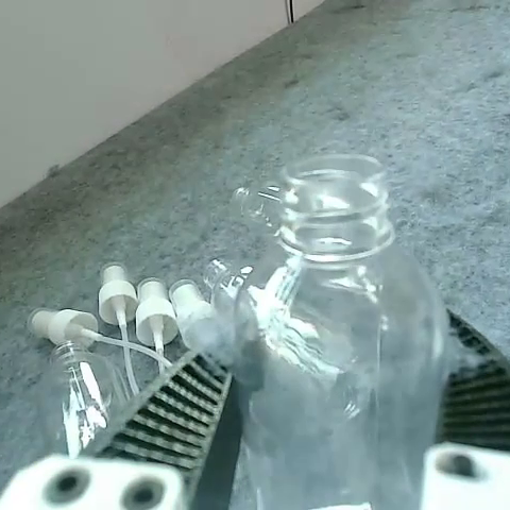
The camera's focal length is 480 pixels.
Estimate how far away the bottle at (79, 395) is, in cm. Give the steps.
Real span ≈ 5.4 cm
Edges: (52, 451), (99, 356)
Span in the image = √((99 − 52)² + (451 − 356)²) = 106 px
Distance from the camera = focal length × real span / span in the image = 480 × 5.4 / 106 = 24.5 cm
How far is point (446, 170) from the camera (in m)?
0.327
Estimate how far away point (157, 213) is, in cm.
37.3
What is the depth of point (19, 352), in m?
0.294
